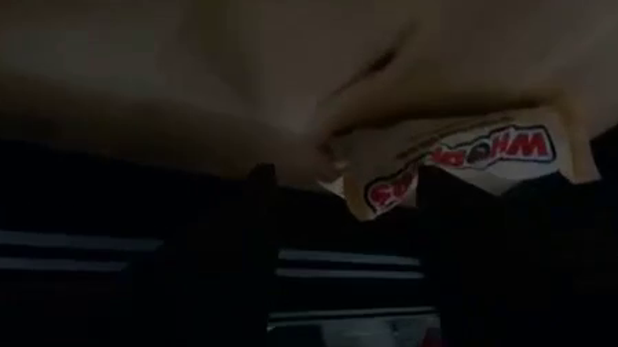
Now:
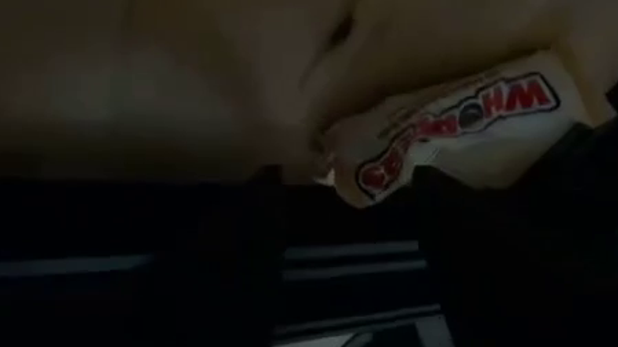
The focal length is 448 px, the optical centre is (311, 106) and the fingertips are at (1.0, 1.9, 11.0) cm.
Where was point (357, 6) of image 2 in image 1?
[403, 45]
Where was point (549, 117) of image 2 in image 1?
[542, 168]
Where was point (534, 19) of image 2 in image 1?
[548, 78]
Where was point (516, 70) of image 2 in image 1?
[526, 121]
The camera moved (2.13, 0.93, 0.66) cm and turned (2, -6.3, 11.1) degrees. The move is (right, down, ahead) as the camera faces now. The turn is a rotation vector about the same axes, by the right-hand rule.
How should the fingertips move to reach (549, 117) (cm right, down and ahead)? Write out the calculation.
Same point in image 1: (542, 168)
Lens distortion: small
Corrected for the turn = (542, 168) rotated by (-2, 6.3, -11.1) degrees = (619, 135)
Shift in x = 619 - 549 = 70 px
Pixels from centre = 619 - 311 = 308 px
Depth = (focal length × move right - pixels from centre × move ahead) / shift = (448 × 2.13 - 308 × 0.66) / 70 = (954.24 - 203.28) / 70 = 750.96 / 70 = 10.7 cm
Right of the camera = (x - centre x) × depth / focal length = (549 - 311) × 10.7 / 448 = 5.7 cm
Down from the camera = (y - centre y) × depth / focal length = (117 - 106) × 10.7 / 448 = 0.3 cm
Offset = (right, down, depth) - fingertips = (5.7, 0.3, 10.7) - (1.0, 1.9, 11.0) = (4.7, -1.6, -0.3) cm
Would closing now pinch that exact spot? maybe
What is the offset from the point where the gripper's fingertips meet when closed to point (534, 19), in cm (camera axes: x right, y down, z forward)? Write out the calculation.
Same point in image 1: (548, 78)
Lens distortion: small
Corrected for the turn = (548, 78) rotated by (-2, 6.3, -11.1) degrees = (605, 39)
Shift in x = 605 - 534 = 71 px
Pixels from centre = 605 - 311 = 294 px
Depth = (focal length × move right - pixels from centre × move ahead) / shift = (448 × 2.13 - 294 × 0.66) / 71 = (954.24 - 194.04) / 71 = 760.2 / 71 = 10.7 cm
Right of the camera = (x - centre x) × depth / focal length = (534 - 311) × 10.7 / 448 = 5.3 cm
Down from the camera = (y - centre y) × depth / focal length = (19 - 106) × 10.7 / 448 = -2.1 cm
Offset = (right, down, depth) - fingertips = (5.3, -2.1, 10.7) - (1.0, 1.9, 11.0) = (4.3, -4.0, -0.3) cm
Would closing now pinch that exact spot? no
